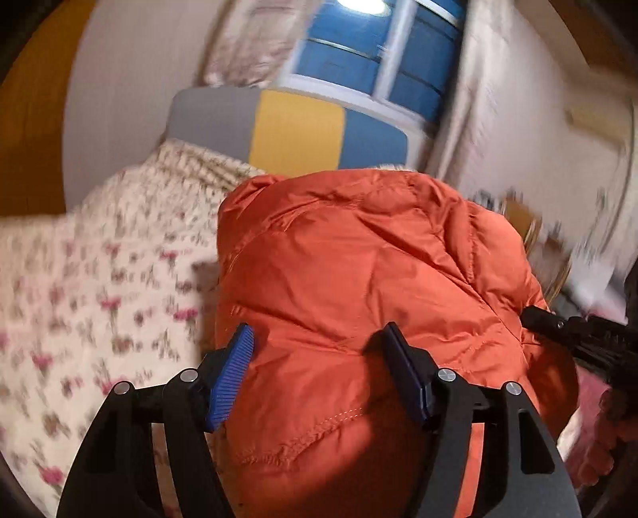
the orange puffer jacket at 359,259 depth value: 149 millimeters
